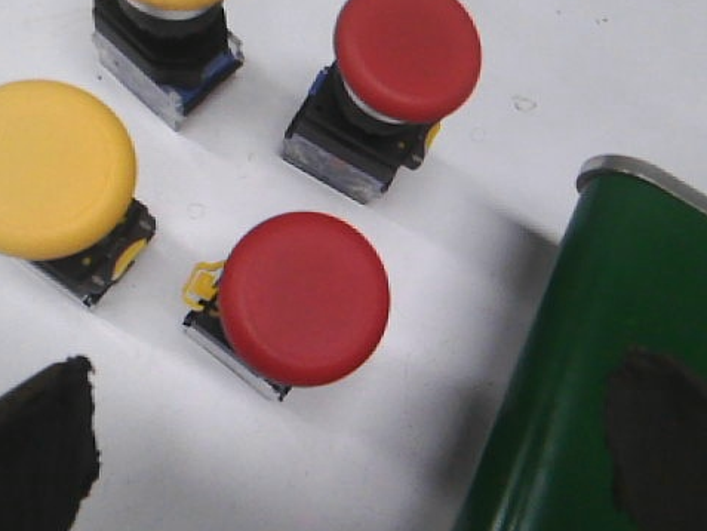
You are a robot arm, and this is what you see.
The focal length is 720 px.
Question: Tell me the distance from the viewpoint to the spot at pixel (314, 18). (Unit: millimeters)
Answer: 256 millimeters

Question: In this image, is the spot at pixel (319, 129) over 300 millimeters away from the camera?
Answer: no

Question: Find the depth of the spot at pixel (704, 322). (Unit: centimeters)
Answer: 18.6 centimeters

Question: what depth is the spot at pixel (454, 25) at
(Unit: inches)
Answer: 7.2 inches

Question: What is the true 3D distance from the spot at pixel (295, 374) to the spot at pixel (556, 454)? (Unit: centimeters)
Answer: 6.4 centimeters

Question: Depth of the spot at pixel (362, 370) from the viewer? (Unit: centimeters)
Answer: 23.6 centimeters

